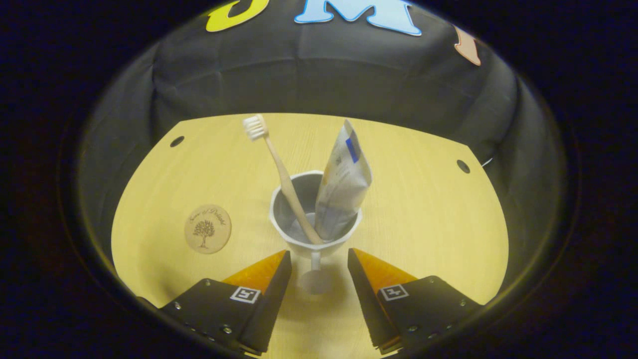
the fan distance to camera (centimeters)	can't see any fan
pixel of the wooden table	(423, 209)
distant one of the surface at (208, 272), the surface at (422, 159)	surface at (422, 159)
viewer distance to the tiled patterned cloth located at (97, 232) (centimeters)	tiled patterned cloth not found
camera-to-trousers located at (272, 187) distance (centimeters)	no trousers in this image
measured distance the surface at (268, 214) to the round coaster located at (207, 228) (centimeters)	10.5
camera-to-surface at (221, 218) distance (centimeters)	20.7
